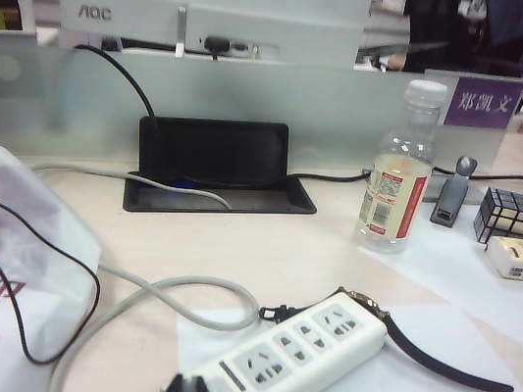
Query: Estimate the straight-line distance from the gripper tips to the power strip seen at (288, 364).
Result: It's 26.9 cm.
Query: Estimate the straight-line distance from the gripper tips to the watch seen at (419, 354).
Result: It's 35.8 cm.
